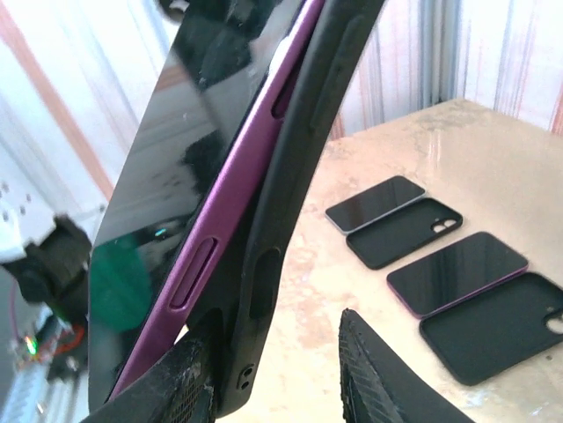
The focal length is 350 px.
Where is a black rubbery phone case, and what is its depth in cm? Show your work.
Location: (382, 242)
Endpoints: (357, 255), (451, 208)
Size in the image = sqrt((451 - 357)**2 + (255 - 208)**2) = 105 px
Real size ~ 15.1 cm
Distance = focal length * real size / size in the image = 350 * 15.1 / 105 = 50.3 cm
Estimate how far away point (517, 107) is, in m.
0.634
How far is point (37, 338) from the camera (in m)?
0.481
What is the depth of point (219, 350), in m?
0.091
